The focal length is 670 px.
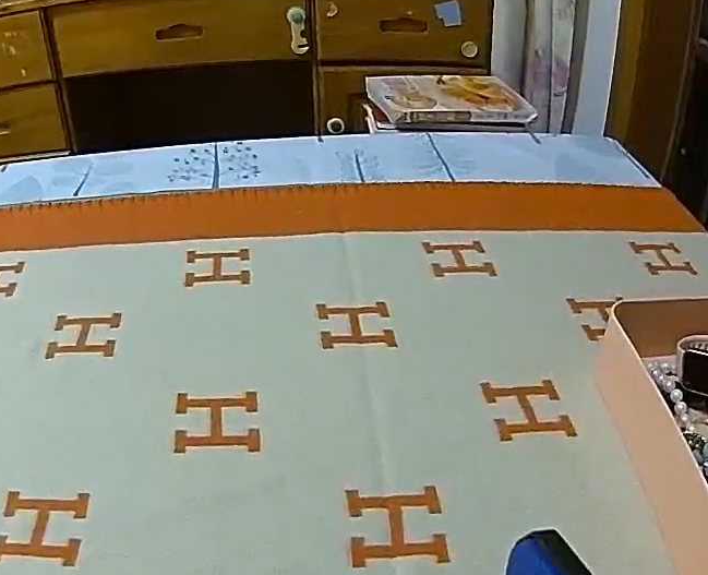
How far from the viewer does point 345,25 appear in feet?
3.900

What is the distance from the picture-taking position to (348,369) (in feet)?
1.280

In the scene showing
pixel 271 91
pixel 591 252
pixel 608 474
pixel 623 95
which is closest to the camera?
pixel 608 474

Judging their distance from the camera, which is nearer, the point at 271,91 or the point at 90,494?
the point at 90,494

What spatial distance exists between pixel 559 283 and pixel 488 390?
12.9cm

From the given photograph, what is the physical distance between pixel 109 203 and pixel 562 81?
984 millimetres

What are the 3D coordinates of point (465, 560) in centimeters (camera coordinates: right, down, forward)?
(5.5, 12.2, 28.8)

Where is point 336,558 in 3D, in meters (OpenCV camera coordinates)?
(-0.005, 0.121, 0.287)

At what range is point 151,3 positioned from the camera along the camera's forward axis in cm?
112.9

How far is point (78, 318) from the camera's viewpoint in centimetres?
42.0

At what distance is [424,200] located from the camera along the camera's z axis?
0.554m

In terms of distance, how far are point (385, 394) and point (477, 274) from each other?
0.453ft

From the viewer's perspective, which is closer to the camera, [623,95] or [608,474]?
[608,474]

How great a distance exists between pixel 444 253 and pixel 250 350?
172 mm

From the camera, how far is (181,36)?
1168 millimetres

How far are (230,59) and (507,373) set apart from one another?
0.994 meters

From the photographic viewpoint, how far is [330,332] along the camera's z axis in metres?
0.416

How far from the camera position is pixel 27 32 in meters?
1.117

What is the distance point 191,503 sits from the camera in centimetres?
30.7

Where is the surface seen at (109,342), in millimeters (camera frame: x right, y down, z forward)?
(-153, 34, 401)

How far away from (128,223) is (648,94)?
0.878 metres

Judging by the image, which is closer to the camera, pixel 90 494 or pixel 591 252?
pixel 90 494

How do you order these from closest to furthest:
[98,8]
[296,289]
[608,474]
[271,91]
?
[608,474] → [296,289] → [98,8] → [271,91]
